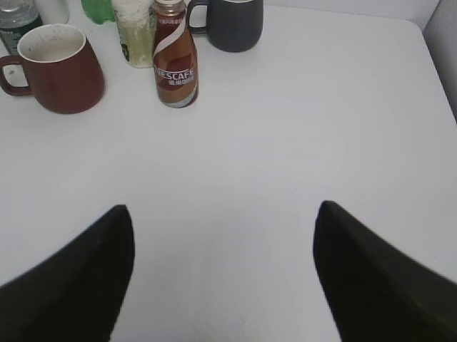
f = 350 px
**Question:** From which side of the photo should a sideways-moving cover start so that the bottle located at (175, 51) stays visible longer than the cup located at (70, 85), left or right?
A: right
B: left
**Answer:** B

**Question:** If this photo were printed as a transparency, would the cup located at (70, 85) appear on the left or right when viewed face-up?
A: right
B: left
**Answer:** B

